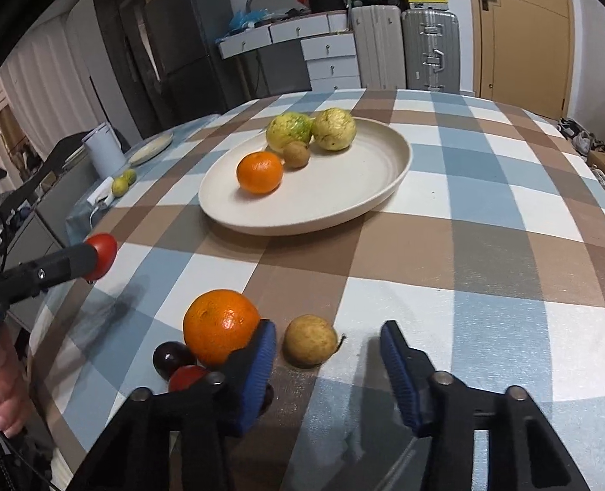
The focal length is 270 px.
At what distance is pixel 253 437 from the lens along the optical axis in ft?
0.344

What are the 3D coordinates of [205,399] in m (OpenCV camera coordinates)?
(-0.030, 0.045, 0.065)

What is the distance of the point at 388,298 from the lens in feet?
0.472

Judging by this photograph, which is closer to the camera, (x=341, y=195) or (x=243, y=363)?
(x=243, y=363)

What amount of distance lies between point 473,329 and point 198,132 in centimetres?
57.2

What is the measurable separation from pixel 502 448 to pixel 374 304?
4.22 inches

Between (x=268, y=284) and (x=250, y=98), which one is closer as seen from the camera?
(x=268, y=284)

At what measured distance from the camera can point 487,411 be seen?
53 millimetres

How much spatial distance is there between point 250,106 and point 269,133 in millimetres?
355

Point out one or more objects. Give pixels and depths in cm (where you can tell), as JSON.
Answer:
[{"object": "white canister", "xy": [104, 149]}, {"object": "small brown kiwi", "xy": [310, 340], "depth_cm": 11.6}, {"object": "small red tomato", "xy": [188, 377]}, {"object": "loose orange", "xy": [221, 326], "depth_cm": 11.6}, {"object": "cream plate", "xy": [357, 181], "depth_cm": 22.5}, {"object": "dark plum", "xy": [171, 357], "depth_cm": 12.5}]

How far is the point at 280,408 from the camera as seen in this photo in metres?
0.114

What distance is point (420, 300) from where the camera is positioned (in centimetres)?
13.7

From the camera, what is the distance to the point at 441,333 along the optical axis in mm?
120

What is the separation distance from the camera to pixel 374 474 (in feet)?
0.265

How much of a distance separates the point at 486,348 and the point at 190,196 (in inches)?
12.35

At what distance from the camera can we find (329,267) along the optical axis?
0.557 ft

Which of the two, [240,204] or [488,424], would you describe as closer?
[488,424]

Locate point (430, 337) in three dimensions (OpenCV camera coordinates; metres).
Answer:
(0.067, 0.048, 0.121)
